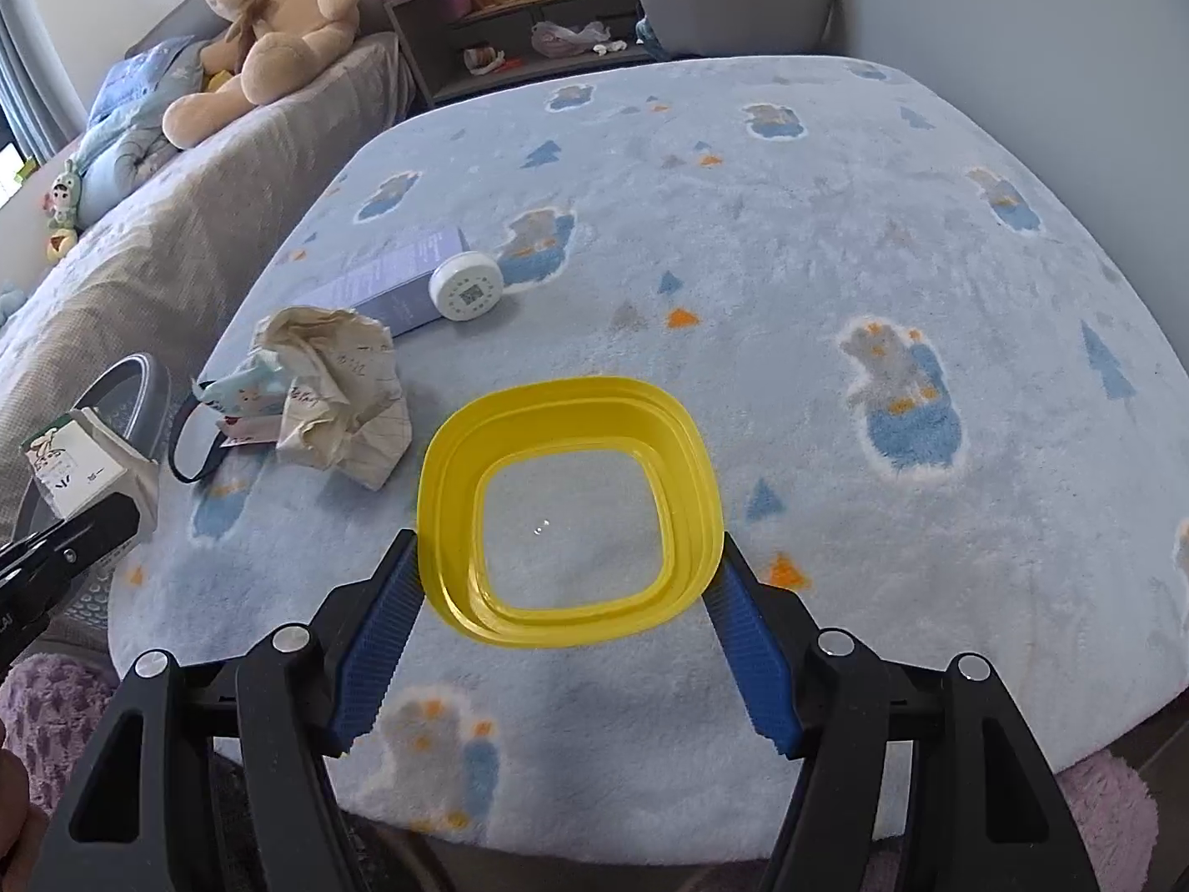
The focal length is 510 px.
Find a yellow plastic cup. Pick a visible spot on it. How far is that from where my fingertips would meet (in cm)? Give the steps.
Where the fingertips would meet: at (569, 551), depth ~ 12.9 cm
Yellow plastic cup: at (514, 425), depth ~ 13.8 cm
Ahead = object depth - fingertip depth = 13.8 - 12.9 = 0.9 cm
Right of the fingertips ~ -1.5 cm
Down from the fingertips ~ -3.2 cm
Straight-line distance = sqrt(ahead**2 + right**2 + down**2) = sqrt(0.9**2 + (-1.5)**2 + (-3.2)**2) = 3.6 cm
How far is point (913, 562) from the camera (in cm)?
14.3
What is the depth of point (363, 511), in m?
0.215
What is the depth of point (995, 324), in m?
0.190
